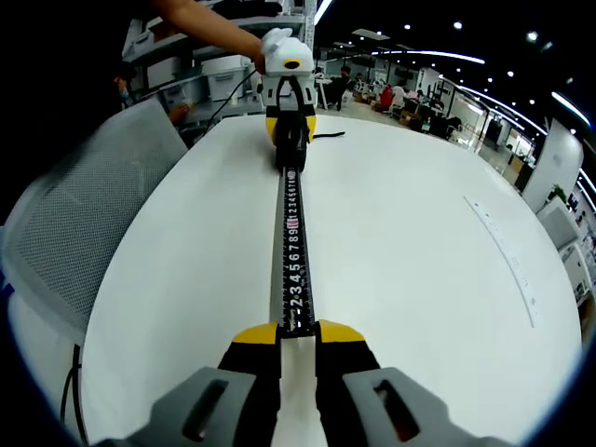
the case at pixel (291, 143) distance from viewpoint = 25.5 centimeters
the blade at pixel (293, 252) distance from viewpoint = 16.8 centimeters
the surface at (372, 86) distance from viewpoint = 402.9 centimeters
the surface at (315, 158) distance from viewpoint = 33.0 centimeters
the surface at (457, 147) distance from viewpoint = 59.6 centimeters
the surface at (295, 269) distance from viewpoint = 15.4 centimeters
